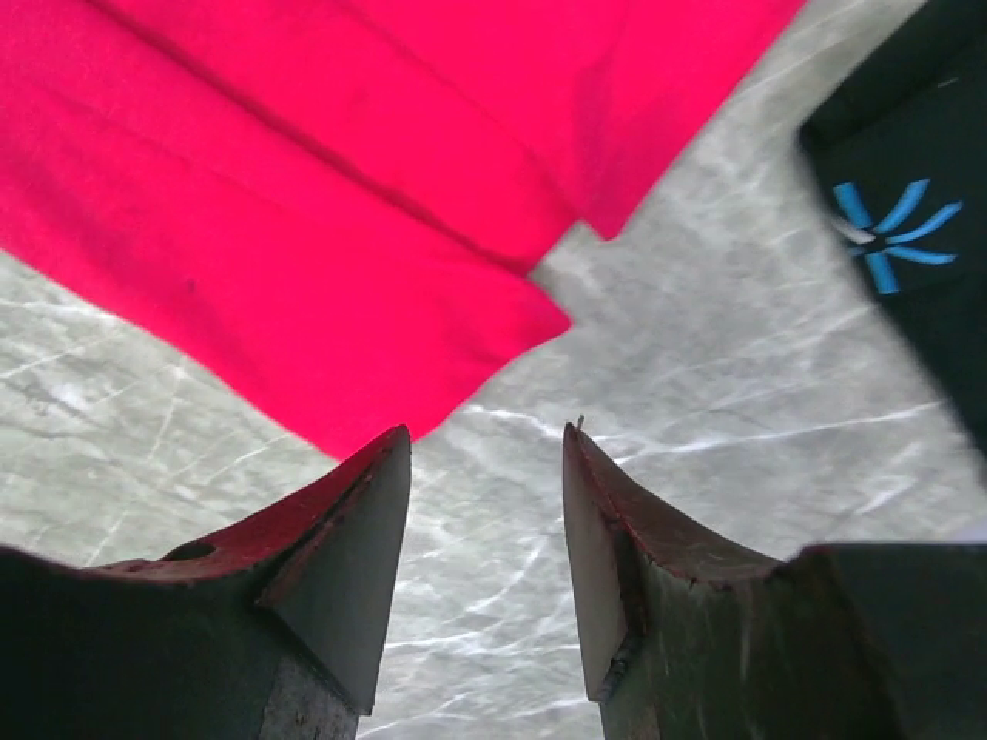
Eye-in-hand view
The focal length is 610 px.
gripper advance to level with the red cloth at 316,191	8.5 cm
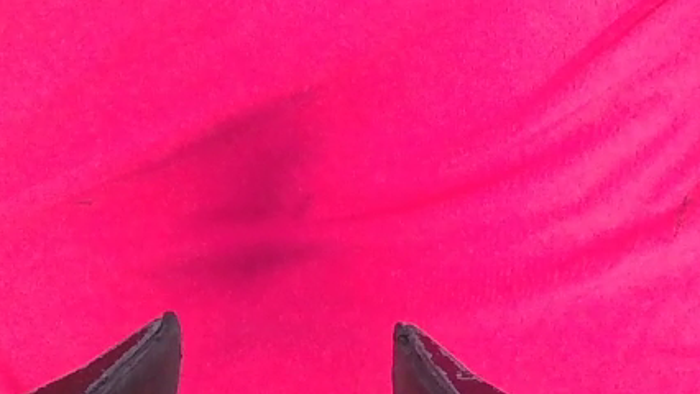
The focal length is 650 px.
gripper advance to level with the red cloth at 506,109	13.3 cm
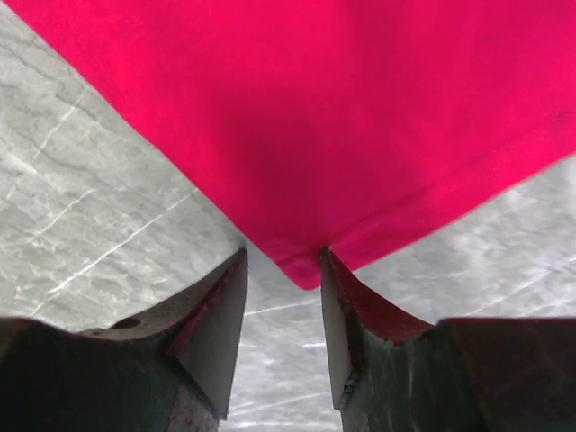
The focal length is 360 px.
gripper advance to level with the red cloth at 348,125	1.4 cm
